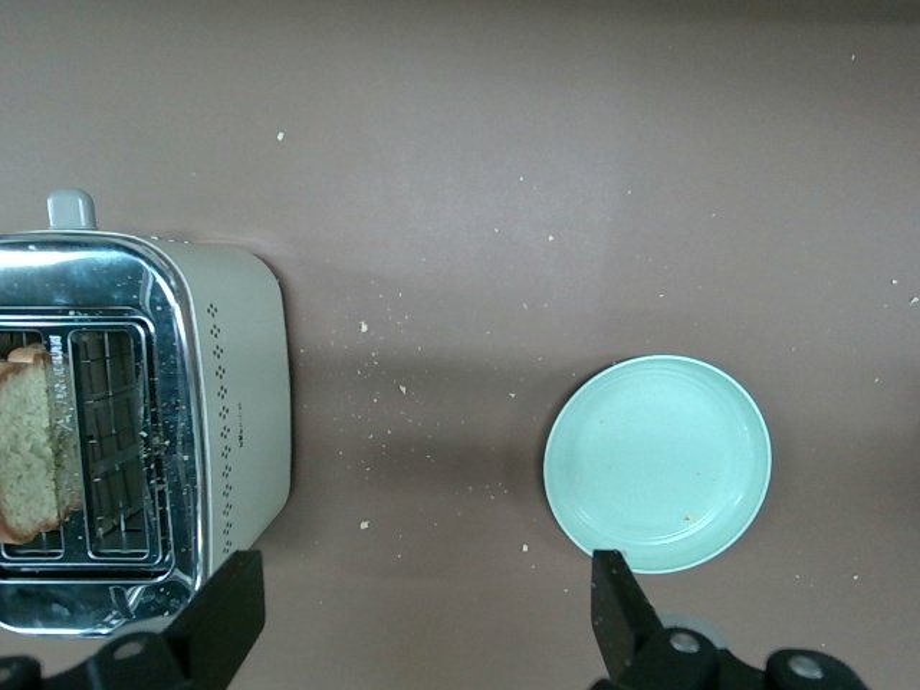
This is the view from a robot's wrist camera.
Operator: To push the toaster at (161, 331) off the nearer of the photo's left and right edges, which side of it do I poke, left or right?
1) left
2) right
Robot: 2) right
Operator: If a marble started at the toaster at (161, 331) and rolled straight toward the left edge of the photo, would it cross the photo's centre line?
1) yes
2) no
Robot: 2) no
